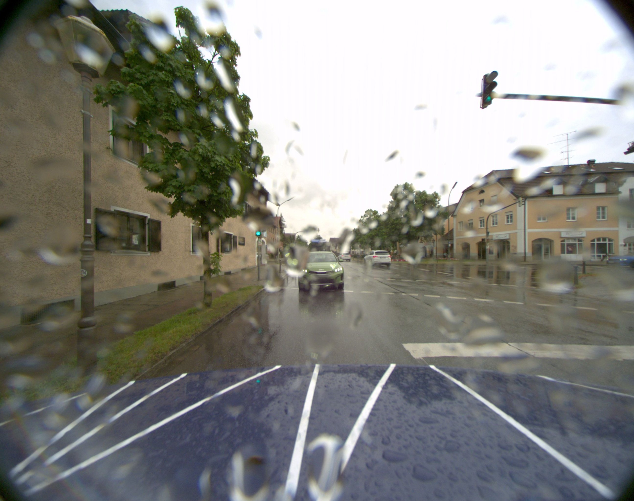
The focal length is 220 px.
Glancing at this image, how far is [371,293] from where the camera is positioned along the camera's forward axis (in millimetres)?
8523

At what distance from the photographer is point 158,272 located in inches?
324

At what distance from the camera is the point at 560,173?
30.0 meters

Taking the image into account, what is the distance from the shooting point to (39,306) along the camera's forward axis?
4.80m

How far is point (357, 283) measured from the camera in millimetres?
10834

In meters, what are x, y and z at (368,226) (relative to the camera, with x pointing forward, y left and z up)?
(60.98, -13.67, 7.18)

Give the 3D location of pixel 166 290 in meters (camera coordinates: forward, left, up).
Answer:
(8.57, 5.85, -1.45)

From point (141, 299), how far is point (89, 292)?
1.67 m

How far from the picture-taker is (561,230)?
26894 mm

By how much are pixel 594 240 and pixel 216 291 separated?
40.9m

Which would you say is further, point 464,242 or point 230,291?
point 464,242

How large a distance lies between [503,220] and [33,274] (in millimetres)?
40593

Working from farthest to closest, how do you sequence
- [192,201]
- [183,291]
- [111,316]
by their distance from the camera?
[183,291] > [111,316] > [192,201]

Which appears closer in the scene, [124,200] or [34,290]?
[34,290]

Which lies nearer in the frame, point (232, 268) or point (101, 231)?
point (101, 231)

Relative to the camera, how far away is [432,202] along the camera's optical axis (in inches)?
1431

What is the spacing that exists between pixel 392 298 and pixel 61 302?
8.88m

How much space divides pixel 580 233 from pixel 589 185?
5.98 meters

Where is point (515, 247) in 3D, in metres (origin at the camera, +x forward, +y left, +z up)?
(28.54, -25.32, 0.68)

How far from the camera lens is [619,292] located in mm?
8619

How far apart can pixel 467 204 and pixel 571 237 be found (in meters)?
13.1

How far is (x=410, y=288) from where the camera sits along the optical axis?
955 cm

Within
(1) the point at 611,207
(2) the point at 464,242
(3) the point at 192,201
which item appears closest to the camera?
(3) the point at 192,201
